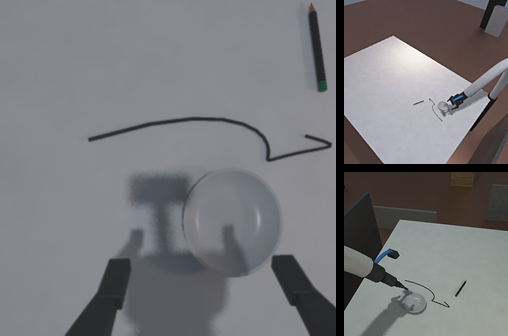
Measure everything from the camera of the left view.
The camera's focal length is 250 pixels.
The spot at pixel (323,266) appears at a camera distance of 24.0cm.
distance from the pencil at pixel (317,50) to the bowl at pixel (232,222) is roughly 21.5cm
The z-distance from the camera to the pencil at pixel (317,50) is 26.8cm.
